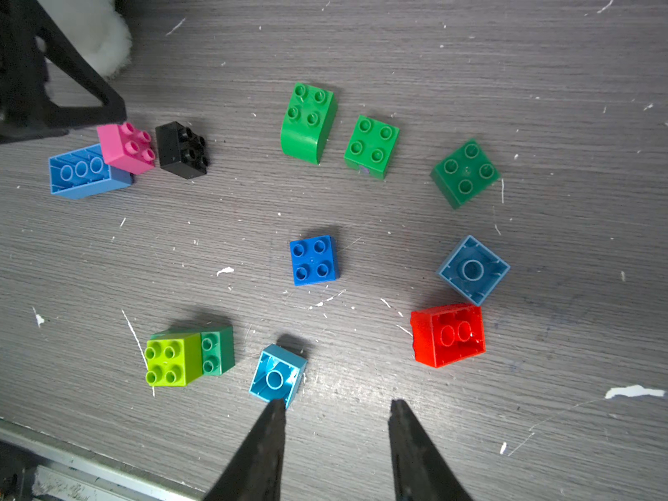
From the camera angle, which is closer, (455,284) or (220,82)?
(455,284)

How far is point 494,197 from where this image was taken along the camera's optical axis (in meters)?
0.198

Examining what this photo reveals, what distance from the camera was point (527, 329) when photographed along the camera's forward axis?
0.191 m

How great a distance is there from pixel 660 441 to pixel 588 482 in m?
0.050

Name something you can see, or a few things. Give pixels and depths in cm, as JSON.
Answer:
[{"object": "red brick", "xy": [448, 334], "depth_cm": 17.9}, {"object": "light blue brick", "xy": [278, 375], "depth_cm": 21.3}]

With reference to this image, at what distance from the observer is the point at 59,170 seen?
0.262 metres

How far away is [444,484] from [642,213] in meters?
0.227

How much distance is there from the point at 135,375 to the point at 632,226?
406 mm

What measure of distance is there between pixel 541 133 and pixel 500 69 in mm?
52

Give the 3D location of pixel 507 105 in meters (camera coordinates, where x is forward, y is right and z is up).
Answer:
(0.199, 0.125, 0.097)

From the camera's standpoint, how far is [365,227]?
218 millimetres

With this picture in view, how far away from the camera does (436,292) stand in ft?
0.670

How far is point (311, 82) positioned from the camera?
0.231 meters

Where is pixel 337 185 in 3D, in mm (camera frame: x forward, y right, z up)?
(224, 3, 48)

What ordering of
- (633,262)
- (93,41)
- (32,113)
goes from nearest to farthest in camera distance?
(32,113)
(633,262)
(93,41)

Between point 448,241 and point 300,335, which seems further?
point 300,335

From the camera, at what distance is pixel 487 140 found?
0.201 meters

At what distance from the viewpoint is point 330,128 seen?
22.2cm
